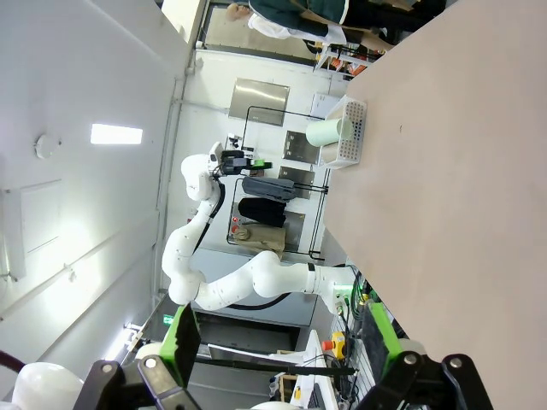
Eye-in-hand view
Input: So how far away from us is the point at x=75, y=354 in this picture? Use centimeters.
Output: around 216.1 centimeters
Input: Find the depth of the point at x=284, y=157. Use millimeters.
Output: around 4057 millimeters
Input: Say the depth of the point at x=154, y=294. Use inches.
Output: around 171.5 inches
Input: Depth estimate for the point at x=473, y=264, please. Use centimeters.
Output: around 34.5 centimeters
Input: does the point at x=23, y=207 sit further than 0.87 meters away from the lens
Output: yes
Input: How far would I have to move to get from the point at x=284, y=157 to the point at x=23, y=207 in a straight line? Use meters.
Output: around 3.194 meters
